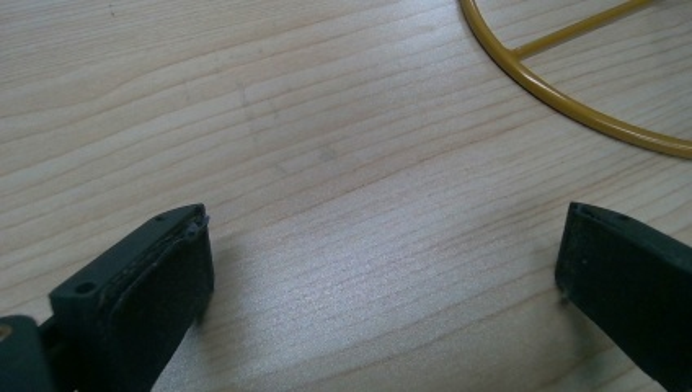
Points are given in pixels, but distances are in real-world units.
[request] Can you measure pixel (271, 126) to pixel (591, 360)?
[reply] Looks like 12.2 cm.
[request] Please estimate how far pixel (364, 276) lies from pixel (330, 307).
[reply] Just about 1.4 cm.
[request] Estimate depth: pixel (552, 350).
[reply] Roughly 10.0 cm from the viewpoint.
